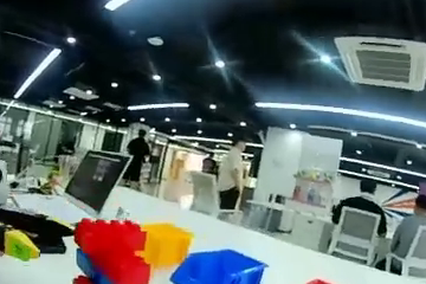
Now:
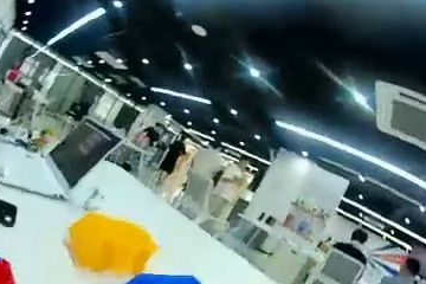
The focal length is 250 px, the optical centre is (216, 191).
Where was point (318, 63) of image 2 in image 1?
[276, 37]
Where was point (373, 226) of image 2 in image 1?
[379, 177]
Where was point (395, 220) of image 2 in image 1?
[398, 165]
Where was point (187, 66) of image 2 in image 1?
[156, 78]
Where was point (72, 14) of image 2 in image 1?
[30, 63]
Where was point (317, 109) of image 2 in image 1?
[290, 81]
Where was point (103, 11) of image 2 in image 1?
[59, 51]
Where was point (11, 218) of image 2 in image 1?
[60, 247]
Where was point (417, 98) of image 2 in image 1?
[377, 43]
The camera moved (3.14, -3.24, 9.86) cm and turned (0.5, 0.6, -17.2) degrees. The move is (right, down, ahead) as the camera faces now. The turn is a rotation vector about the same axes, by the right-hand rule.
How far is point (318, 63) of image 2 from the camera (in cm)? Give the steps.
In image 1: (276, 37)
Lens distortion: too large to triangulate
Depth: about 235.0 cm
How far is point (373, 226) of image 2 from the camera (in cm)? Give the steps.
In image 1: (379, 177)
Lens distortion: too large to triangulate
Depth: about 464.5 cm
